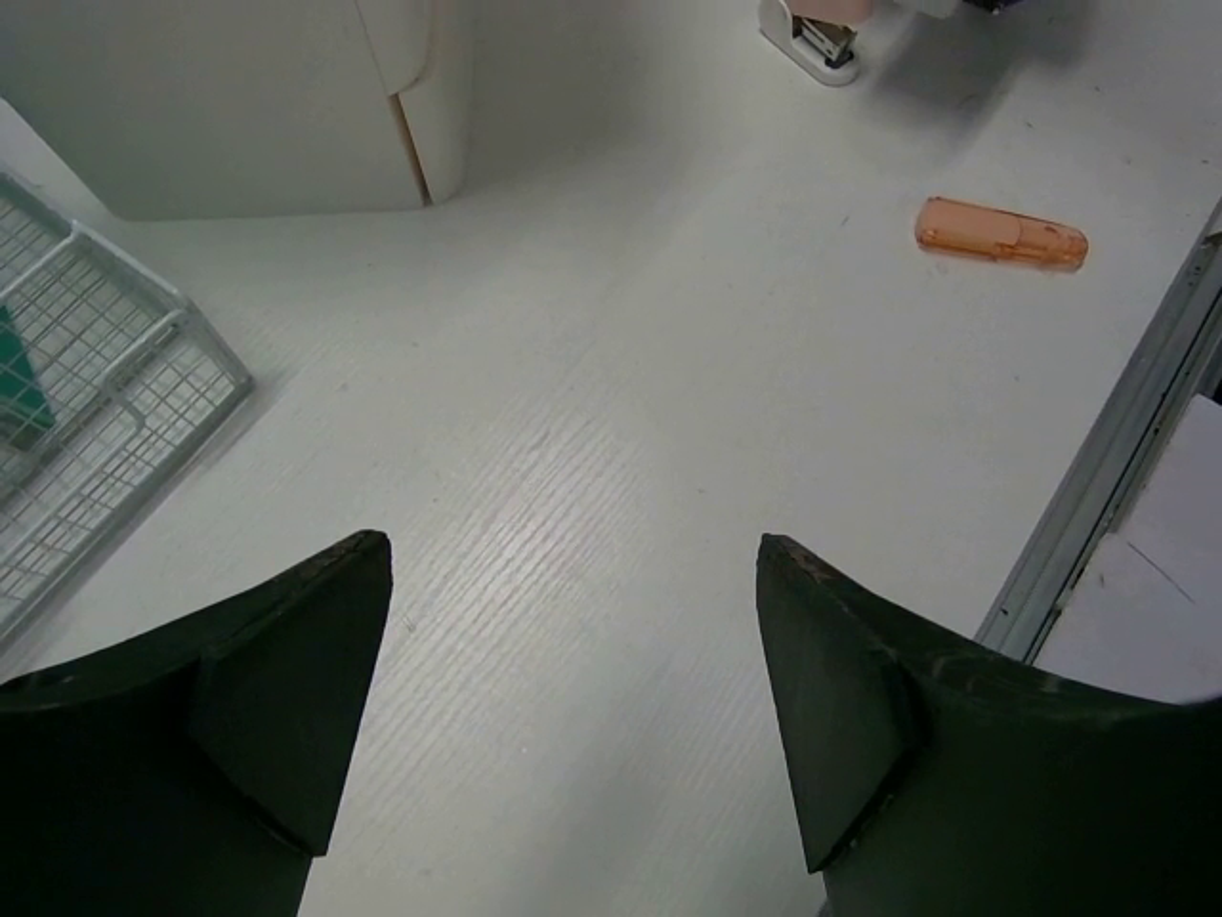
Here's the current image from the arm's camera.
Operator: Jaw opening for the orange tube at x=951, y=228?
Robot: It measures about 0.9 inches.
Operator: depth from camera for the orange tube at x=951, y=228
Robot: Roughly 15.0 inches from the viewpoint.
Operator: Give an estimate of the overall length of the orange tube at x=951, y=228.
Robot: About 3.5 inches.
